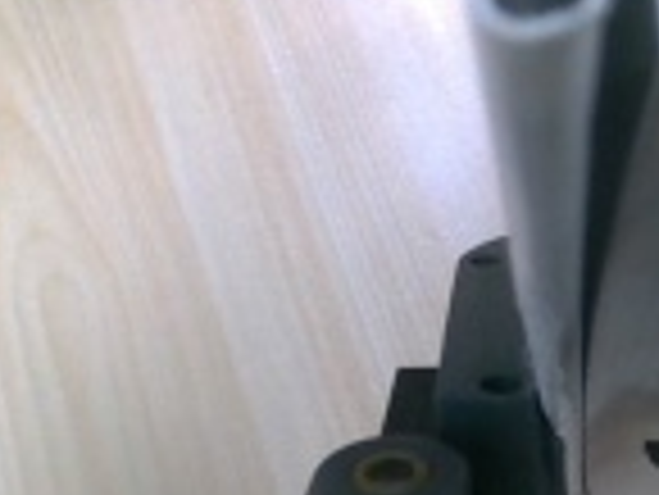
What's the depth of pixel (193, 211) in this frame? It's about 26.4 cm away.
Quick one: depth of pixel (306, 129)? Estimated at 26.8 cm.
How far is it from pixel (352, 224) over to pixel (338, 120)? approx 3.0 cm
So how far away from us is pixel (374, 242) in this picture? Roughly 25.4 cm from the viewpoint.
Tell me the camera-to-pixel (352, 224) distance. About 25.6 cm from the camera.
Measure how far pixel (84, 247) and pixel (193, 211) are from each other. About 2.8 cm, straight-line.
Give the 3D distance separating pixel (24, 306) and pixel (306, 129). That's roughly 8.2 cm.
